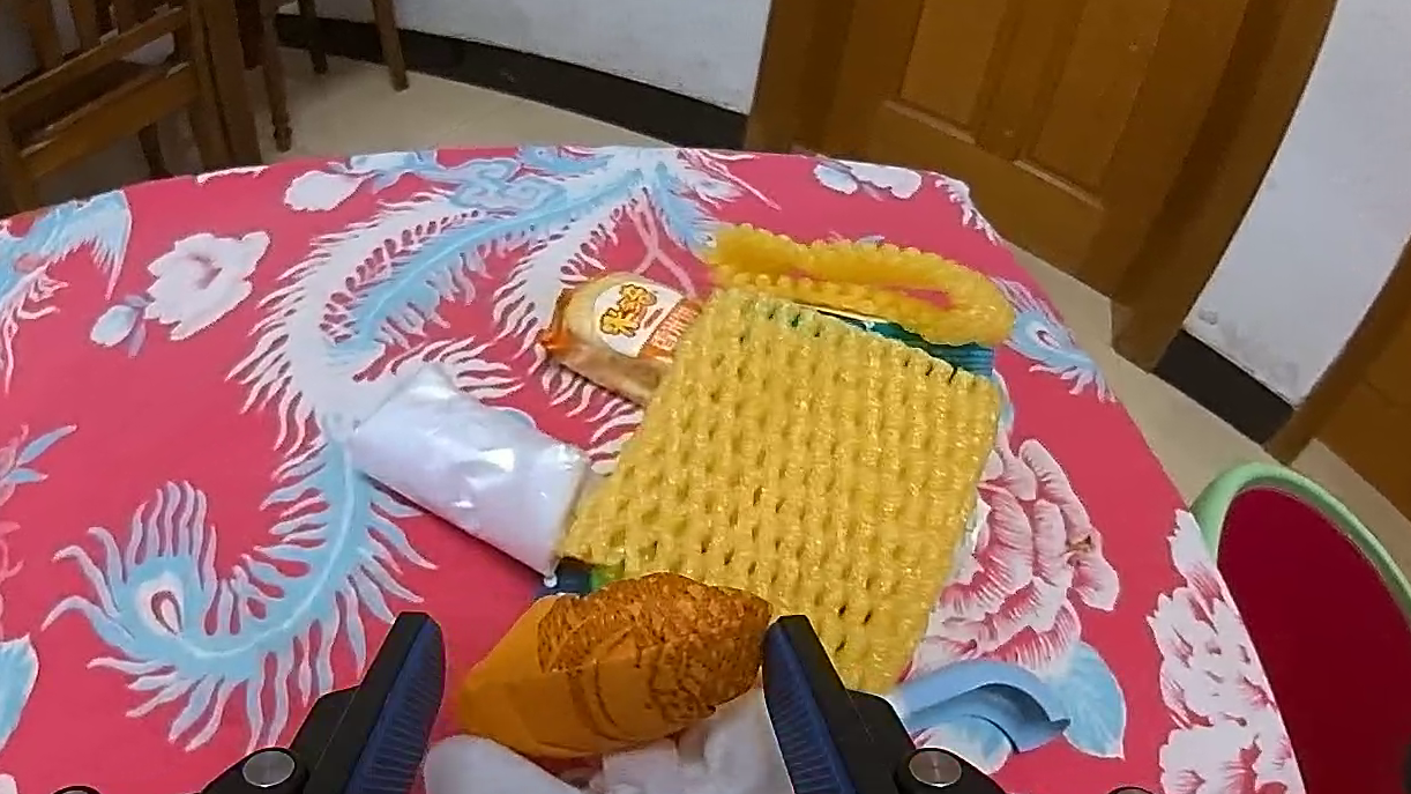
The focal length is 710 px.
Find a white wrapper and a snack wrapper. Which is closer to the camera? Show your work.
White wrapper: at (471, 464), depth ~ 17.9 cm
Snack wrapper: at (627, 336), depth ~ 22.4 cm
Compare the depths: 17.9 < 22.4
Closer to the camera: white wrapper
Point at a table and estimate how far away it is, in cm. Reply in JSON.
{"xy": [84, 394], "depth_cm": 21.8}
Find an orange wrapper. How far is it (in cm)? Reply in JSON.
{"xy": [627, 666], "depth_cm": 11.5}
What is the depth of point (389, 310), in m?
0.255
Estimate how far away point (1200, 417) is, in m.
1.090
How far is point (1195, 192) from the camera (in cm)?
95.1
